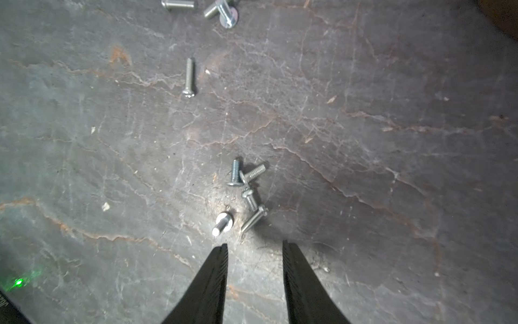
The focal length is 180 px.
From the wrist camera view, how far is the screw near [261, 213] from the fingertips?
1.1 inches.
